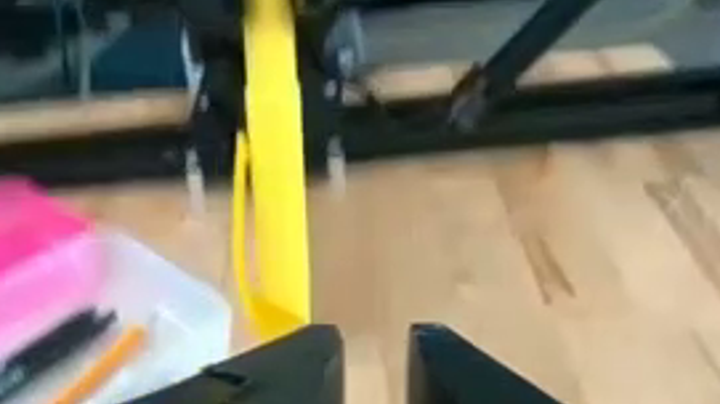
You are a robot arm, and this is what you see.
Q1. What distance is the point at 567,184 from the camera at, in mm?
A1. 610

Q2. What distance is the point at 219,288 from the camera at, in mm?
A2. 530

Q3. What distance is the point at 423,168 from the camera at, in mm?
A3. 642

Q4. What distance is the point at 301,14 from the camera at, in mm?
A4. 180

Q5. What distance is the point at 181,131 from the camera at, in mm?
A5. 693

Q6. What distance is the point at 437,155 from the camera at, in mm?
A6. 657

